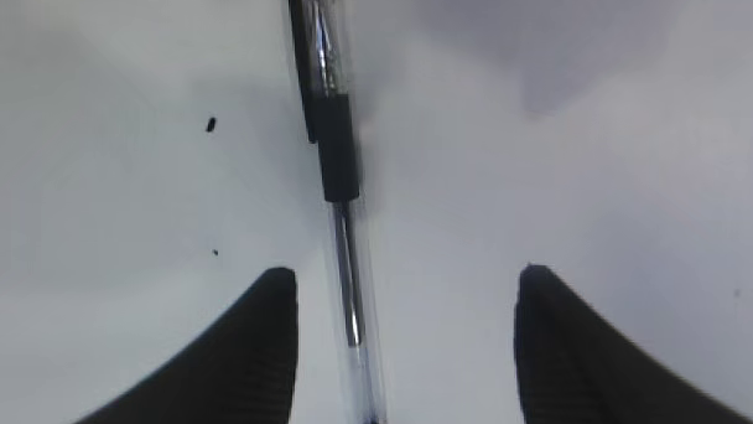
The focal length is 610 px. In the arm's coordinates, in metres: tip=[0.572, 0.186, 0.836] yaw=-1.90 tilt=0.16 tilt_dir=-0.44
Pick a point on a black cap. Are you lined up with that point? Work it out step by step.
Black cap: at (331, 182)
Going straight down, the gripper lands at: (402, 217)
Error right in the picture ≈ -0.020 m
Error up in the picture ≈ 0.011 m
Picture right, in the arm's axes = (cos(yaw), sin(yaw)) = (cos(-1.90), sin(-1.90)) = (-0.323, -0.946)
Picture up, in the arm's axes = (-sin(yaw), cos(yaw)) = (0.946, -0.323)
Move = error right × picture right + error up × picture up = -0.020 × (-0.323, -0.946) + 0.011 × (0.946, -0.323) = (0.017, 0.015) m
Goal = tip + move = (0.572, 0.186) + (0.017, 0.015) = (0.589, 0.201) m
Length of the move = √(0.017² + 0.015²) = 0.023 m
Lined up (within 0.02 m)? 0.023 ≥ 0.02, so no
